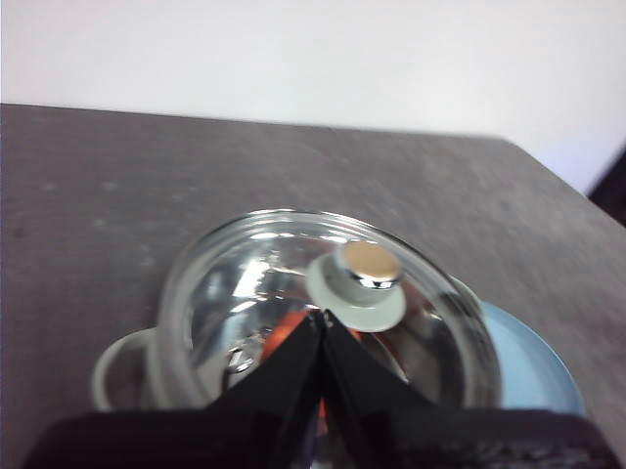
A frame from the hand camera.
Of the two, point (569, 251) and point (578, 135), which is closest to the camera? Of point (569, 251) and point (578, 135), nearest the camera position is point (569, 251).
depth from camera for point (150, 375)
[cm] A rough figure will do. The distance from the camera to point (150, 375) comes out to 26 cm.
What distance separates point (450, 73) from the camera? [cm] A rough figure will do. Point (450, 73) sits 91 cm from the camera.
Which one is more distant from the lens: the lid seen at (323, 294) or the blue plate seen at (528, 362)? When the lid seen at (323, 294) and the blue plate seen at (528, 362) are compared by camera distance, the farther is the blue plate.
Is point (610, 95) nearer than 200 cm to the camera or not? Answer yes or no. Yes.
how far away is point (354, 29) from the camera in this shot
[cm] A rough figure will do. Point (354, 29) sits 77 cm from the camera.
